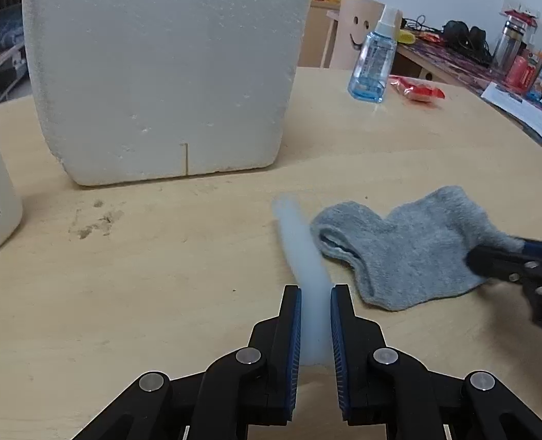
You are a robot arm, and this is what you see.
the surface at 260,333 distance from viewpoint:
9.7 cm
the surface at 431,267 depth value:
17.9 cm
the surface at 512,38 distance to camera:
69.3 cm
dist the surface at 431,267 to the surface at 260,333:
13.2 cm
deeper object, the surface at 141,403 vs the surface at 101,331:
the surface at 101,331
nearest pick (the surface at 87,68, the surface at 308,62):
the surface at 87,68
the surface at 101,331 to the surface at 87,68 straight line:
14.0 cm
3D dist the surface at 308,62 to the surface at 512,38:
105.8 cm
